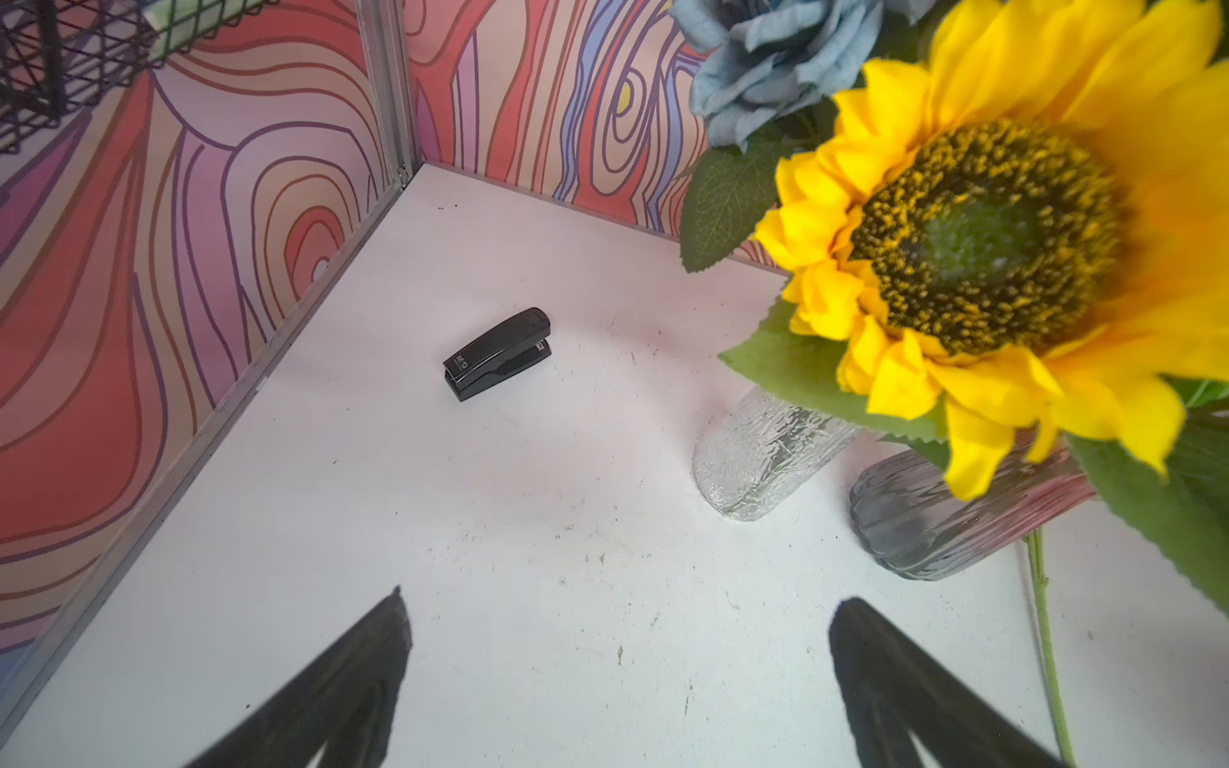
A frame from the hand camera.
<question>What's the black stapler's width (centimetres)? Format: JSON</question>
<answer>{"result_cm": 4.7}</answer>
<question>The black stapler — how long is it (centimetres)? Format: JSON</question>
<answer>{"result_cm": 10.2}</answer>
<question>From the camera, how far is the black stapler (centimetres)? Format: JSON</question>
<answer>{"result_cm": 38.2}</answer>
